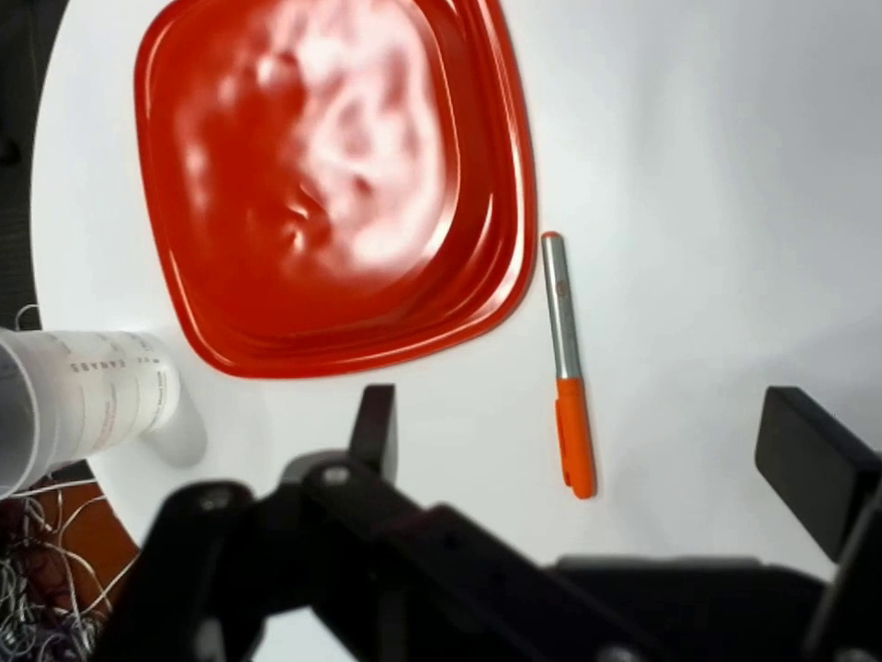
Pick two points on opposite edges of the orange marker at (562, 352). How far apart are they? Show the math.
Real size ≈ 13.8 cm
Endpoints: (547, 232), (582, 499)
Apparent size = √((582 - 547)² + (499 - 232)²) = 269 px
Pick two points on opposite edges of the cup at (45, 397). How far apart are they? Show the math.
Real size ≈ 7.6 cm
Endpoints: (42, 475), (48, 331)
Apparent size = √((48 - 42)² + (475 - 331)²) = 144 px
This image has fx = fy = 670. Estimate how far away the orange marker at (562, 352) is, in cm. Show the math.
Distance from the camera = focal length · real size / apparent size = 670 · 13.8 / 269 = 34.4 cm
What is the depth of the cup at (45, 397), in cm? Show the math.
Distance from the camera = focal length · real size / apparent size = 670 · 7.6 / 144 = 35.4 cm
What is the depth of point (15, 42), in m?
1.438
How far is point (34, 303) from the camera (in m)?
1.480
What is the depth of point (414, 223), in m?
0.352
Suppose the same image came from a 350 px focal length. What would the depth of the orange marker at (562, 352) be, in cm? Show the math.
Distance from the camera = focal length · real size / apparent size = 350 · 13.8 / 269 = 18.0 cm
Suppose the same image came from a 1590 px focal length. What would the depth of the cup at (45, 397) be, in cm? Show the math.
Distance from the camera = focal length · real size / apparent size = 1590 · 7.6 / 144 = 83.9 cm
